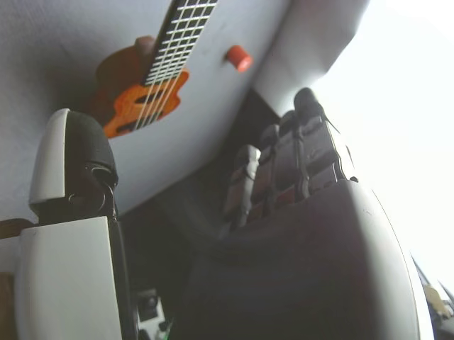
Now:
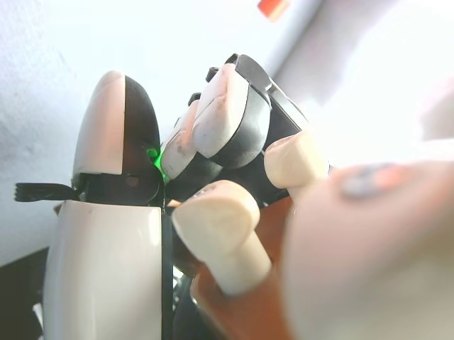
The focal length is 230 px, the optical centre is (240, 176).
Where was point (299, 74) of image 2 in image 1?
[299, 33]
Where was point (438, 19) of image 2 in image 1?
out of view
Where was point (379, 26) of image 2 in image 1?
out of view
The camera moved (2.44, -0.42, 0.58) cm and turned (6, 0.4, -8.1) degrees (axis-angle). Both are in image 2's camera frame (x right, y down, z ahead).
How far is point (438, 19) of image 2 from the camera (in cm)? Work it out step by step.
Same point in image 1: out of view, so can't triangulate
Estimated depth ≈ 24.5 cm
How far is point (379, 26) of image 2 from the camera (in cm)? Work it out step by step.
Same point in image 1: out of view, so can't triangulate
Estimated depth ≈ 27.9 cm
